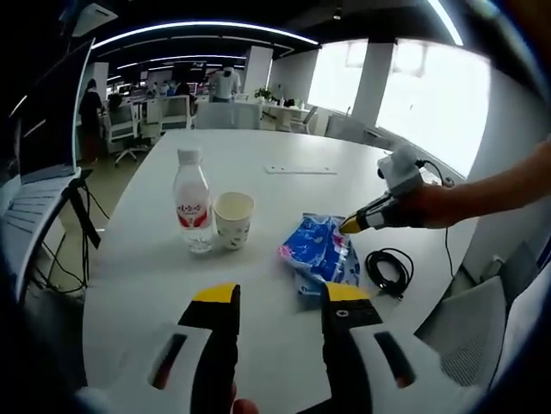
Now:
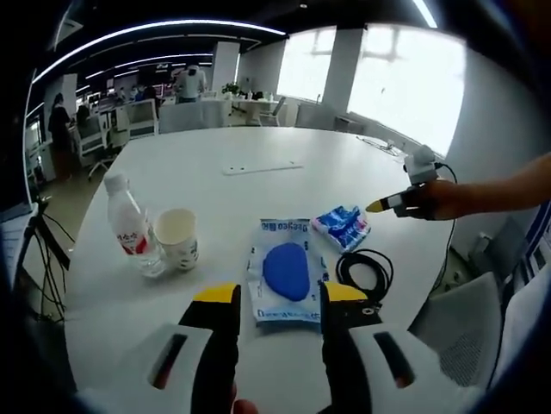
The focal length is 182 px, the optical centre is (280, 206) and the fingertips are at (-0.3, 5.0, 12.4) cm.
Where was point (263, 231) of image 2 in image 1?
[305, 223]
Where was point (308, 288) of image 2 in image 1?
[343, 275]
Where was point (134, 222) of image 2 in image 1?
[201, 196]
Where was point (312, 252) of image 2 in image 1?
[345, 245]
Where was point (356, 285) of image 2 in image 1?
[383, 277]
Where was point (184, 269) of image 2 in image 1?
[232, 248]
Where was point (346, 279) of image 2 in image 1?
[374, 272]
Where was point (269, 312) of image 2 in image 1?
[312, 289]
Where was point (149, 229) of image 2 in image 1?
[211, 205]
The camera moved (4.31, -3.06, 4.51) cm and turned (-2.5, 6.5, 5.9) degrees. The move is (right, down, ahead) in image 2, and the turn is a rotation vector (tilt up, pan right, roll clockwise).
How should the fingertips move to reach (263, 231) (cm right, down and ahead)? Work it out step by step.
In image 1: (305, 223)
Lens distortion: small
Without the rotation = (305, 223) rotated by (2.5, -6.5, -5.9) degrees = (285, 213)
Disparity in x = 285 - 263 = 22 px
Pixels from centre = 285 - 280 = 5 px
Depth = (focal length × move right - pixels from centre × move ahead) / disparity = (182 × 4.31 - 5 × 4.51) / 22 = (784.42 - 22.55) / 22 = 761.87 / 22 = 34.6 cm
Right of the camera ≈ -3.3 cm
Down from the camera ≈ 4.9 cm
Offset = (right, down, depth) - fingertips = (-3.3, 4.9, 34.6) - (-0.3, 5.0, 12.4) = (-3.0, -0.1, 22.2) cm
Is that point where the fingertips would close? no
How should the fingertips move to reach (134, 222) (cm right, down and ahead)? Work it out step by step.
In image 1: (201, 196)
Lens distortion: too large to triangulate
Depth ≈ 16.5 cm
Right of the camera ≈ -17.5 cm
Down from the camera ≈ 2.0 cm
Offset = (right, down, depth) - fingertips = (-17.5, 2.0, 16.5) - (-0.3, 5.0, 12.4) = (-17.2, -3.0, 4.1) cm
Is that point where the fingertips would close? no
